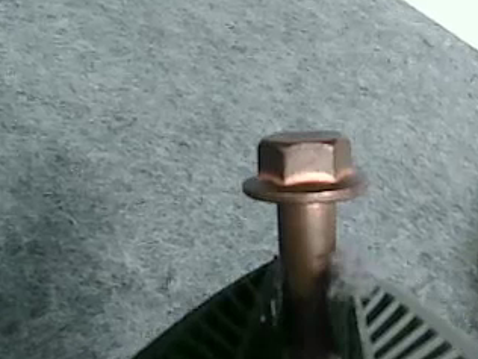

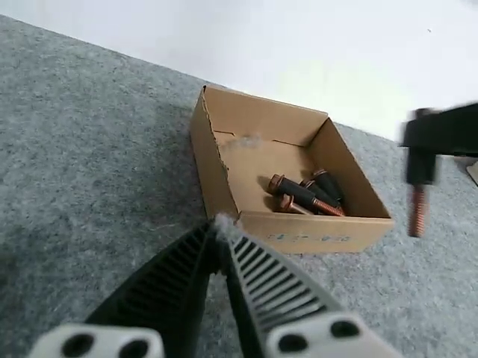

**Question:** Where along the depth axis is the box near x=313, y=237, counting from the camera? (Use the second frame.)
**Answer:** 0.265 m

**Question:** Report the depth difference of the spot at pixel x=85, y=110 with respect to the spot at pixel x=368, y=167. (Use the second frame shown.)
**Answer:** -0.132 m

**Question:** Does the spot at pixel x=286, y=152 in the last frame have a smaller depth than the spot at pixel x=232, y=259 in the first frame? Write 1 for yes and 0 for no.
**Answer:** 0

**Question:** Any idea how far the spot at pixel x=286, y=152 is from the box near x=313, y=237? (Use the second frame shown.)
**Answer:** 0.135 m

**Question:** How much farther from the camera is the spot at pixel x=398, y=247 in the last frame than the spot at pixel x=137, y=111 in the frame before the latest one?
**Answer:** 0.052 m

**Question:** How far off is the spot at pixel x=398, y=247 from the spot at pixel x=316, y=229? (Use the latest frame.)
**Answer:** 0.136 m

